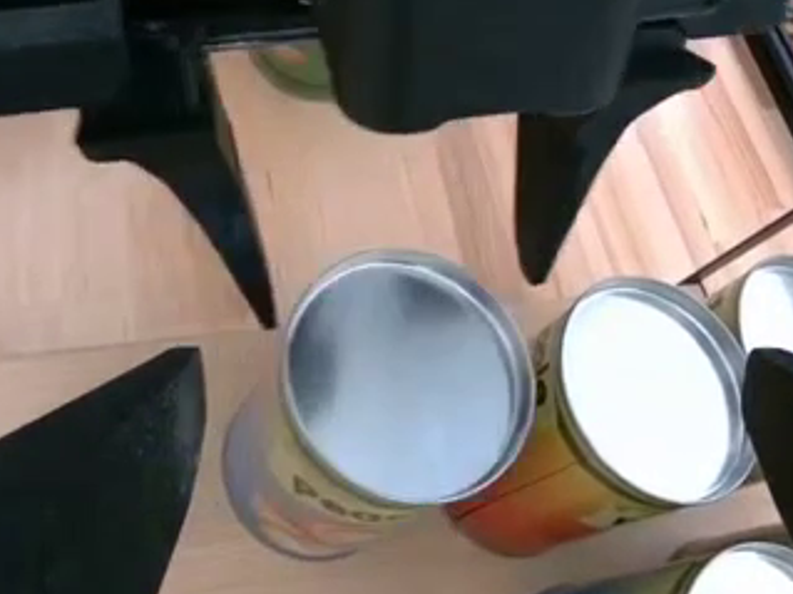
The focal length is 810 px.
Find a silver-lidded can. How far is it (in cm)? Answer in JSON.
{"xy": [791, 306], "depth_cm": 26.7}
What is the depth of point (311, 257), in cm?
37.3
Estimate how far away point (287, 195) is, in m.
0.384
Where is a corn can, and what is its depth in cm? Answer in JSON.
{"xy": [635, 453], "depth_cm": 21.9}
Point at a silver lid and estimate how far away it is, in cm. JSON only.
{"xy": [408, 374], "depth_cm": 20.6}
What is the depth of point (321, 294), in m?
0.205
